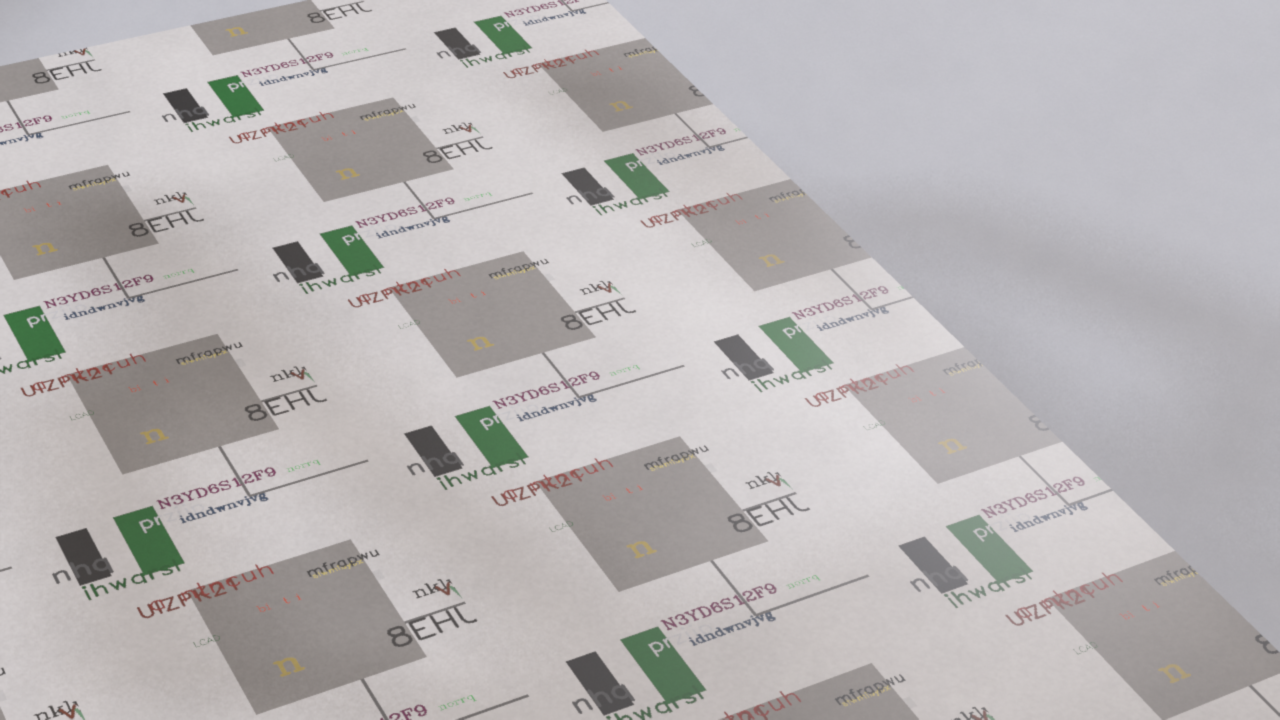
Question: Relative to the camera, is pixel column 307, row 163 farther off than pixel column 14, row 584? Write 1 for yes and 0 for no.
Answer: 1

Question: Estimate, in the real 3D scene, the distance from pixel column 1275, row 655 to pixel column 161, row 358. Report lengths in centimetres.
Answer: About 16.2cm.

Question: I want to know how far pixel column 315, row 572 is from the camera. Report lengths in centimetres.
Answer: About 31.5cm.

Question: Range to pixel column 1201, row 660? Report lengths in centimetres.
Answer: About 30.9cm.

